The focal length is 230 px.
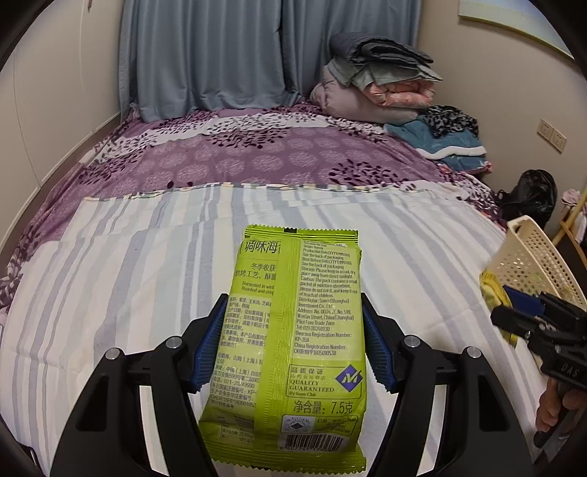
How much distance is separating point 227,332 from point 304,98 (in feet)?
4.65

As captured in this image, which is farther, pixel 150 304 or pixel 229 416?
pixel 150 304

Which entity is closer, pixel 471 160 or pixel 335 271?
pixel 335 271

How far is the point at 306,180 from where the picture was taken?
1.957 feet

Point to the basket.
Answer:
[528, 257]

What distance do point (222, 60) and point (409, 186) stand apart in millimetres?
1105

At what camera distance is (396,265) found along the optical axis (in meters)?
0.30

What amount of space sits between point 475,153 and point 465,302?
105.5 centimetres

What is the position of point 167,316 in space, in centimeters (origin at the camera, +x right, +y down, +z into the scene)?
(-14.4, 8.8, 22.5)

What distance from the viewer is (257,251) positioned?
11.8cm

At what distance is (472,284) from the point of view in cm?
27.5

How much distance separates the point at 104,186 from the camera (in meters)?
0.52

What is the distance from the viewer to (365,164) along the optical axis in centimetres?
71.8

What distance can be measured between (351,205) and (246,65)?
3.489 ft

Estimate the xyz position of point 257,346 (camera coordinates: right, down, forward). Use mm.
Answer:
(-14, 44, 86)

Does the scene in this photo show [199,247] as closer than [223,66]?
Yes

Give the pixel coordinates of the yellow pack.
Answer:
(493, 290)

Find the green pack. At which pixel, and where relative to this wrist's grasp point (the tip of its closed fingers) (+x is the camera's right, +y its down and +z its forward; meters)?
[294, 341], offset (0.001, 0.007, -0.042)

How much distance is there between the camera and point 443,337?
216 mm

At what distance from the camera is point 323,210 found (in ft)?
1.35
